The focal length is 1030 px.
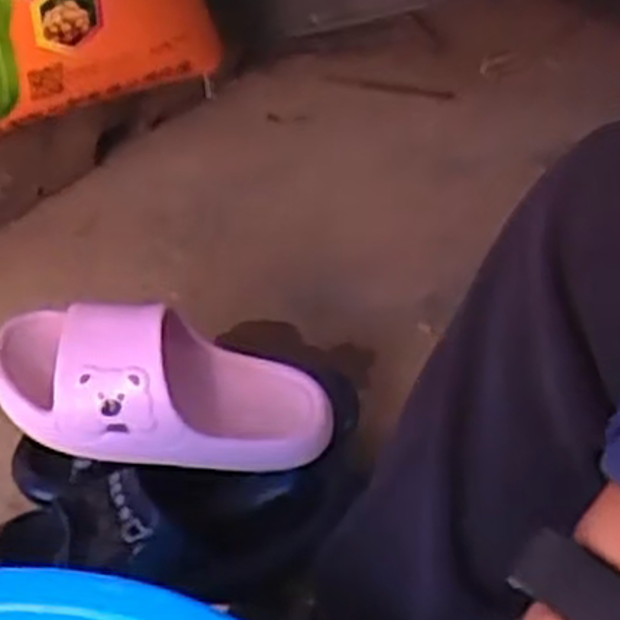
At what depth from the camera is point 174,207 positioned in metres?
1.14

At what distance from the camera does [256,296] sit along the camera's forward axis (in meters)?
1.05

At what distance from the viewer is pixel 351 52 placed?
4.796ft

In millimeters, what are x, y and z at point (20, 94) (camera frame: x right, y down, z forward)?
(-294, -219, 1032)

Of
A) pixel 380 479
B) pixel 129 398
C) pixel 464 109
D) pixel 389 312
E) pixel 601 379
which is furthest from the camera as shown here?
pixel 464 109

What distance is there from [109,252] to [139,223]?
5.5cm

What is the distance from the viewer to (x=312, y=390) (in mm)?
776

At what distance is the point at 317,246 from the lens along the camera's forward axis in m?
1.09

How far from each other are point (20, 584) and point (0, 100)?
61.9 centimetres

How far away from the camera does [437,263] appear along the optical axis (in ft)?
3.53

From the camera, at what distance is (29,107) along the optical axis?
1049mm

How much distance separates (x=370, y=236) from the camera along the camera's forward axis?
1106 millimetres

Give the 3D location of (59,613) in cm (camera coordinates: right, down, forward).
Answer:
(-13.0, 15.7, 54.5)

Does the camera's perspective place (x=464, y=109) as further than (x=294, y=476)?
Yes

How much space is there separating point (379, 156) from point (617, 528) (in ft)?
3.00

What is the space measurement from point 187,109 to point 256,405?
2.105ft

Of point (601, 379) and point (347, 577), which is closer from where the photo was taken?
point (601, 379)

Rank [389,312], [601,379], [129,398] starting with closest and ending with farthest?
[601,379] < [129,398] < [389,312]

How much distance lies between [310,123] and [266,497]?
2.082ft

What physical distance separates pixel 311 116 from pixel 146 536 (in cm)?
70.4

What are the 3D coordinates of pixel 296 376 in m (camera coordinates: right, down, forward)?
(-0.010, 0.050, 0.780)

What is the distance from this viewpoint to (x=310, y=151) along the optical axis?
121.9 centimetres

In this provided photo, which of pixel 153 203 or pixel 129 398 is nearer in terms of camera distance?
pixel 129 398
